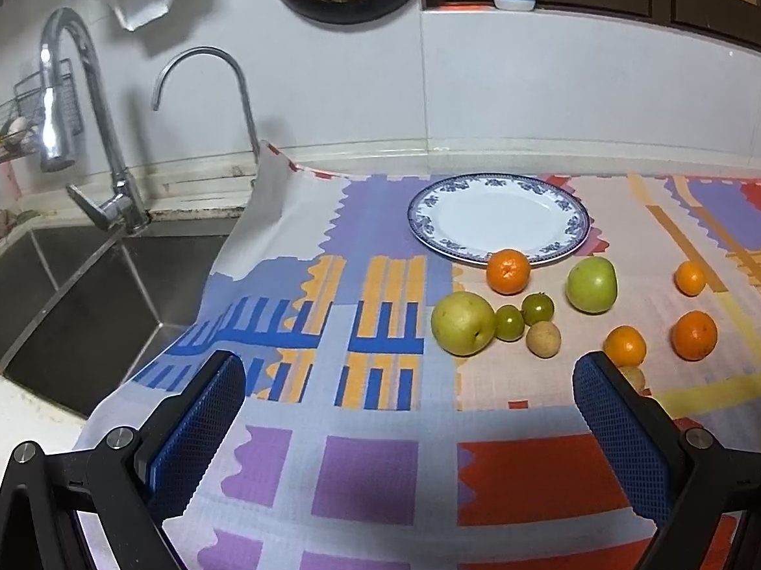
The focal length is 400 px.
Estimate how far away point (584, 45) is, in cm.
46.6
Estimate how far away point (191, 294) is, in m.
0.577
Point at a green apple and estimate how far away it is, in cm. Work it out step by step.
Position in the image: (462, 320)
Endpoints: (435, 337), (492, 308)
Apparent size = √((492 - 435)² + (337 - 308)²) = 64 px
Real size ≈ 4.8 cm
Distance from the camera = focal length × real size / apparent size = 400 × 4.8 / 64 = 30.0 cm
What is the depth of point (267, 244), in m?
0.462
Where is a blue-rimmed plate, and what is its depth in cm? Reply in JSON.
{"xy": [465, 217], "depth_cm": 47.9}
